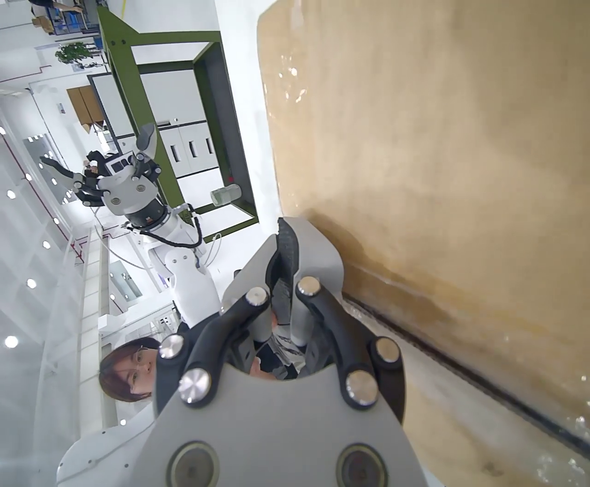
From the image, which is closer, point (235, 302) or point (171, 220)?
point (235, 302)

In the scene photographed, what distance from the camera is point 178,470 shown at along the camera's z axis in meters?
0.041

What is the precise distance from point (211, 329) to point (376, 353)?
5.4 cm

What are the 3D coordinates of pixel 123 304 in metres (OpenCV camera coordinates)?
(-3.993, 1.701, 5.343)

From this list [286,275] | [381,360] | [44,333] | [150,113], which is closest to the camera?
[381,360]

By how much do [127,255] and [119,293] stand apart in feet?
3.205

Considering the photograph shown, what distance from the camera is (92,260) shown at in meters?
5.456

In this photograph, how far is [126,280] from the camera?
547.6cm

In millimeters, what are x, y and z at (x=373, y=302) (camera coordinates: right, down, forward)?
(42, 32, 102)

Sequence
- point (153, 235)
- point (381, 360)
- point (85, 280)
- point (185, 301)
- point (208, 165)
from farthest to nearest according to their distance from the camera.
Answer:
point (85, 280), point (208, 165), point (185, 301), point (153, 235), point (381, 360)

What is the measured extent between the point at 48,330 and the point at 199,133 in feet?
17.185

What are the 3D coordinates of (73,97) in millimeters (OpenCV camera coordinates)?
(-1212, -801, 1165)

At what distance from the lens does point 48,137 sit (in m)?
4.406

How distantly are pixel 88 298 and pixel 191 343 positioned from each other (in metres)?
6.922

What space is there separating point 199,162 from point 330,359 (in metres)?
1.938

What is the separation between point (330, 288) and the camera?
3.74 inches

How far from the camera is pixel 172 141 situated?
156.7 cm

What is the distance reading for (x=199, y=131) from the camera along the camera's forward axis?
5.368 ft

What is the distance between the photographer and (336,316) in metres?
0.076

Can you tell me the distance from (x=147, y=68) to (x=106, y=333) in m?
5.651

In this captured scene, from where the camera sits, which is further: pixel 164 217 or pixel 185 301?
pixel 185 301

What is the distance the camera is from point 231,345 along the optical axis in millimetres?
71

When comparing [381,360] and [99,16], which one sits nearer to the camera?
[381,360]
